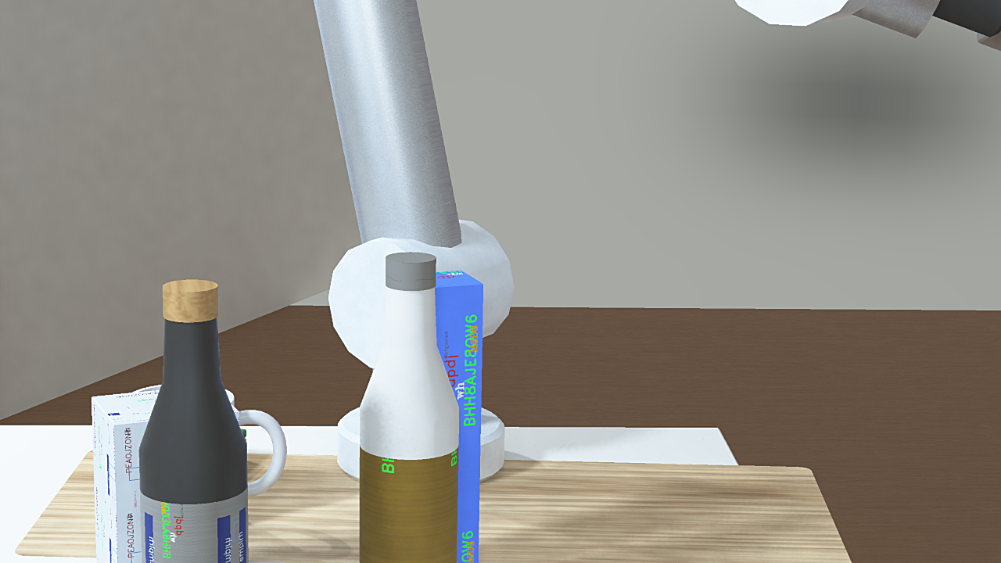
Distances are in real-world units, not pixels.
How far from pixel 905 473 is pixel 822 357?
1021 millimetres

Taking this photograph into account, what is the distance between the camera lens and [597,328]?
567.1 centimetres

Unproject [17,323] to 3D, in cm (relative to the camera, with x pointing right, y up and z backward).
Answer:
(-120.7, -10.5, -468.7)

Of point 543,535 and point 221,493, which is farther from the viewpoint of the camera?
point 543,535

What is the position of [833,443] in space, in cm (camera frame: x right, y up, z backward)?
(81.8, -39.9, -461.2)

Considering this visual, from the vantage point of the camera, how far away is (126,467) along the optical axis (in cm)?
111.1

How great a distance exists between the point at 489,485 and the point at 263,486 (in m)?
0.181

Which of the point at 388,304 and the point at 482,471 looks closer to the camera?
the point at 388,304

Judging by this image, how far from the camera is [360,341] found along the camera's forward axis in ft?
4.578

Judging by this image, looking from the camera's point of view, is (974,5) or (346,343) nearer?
(974,5)

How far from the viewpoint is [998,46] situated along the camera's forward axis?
1.141 meters

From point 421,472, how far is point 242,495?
4.61 inches

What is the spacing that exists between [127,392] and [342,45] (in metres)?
3.683

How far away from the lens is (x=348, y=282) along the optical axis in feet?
4.566

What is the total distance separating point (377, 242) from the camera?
4.497 ft

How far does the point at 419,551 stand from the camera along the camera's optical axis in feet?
3.685

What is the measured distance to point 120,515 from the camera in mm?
1116

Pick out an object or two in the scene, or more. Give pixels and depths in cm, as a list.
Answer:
- bottle (409, 429): 110.5 cm
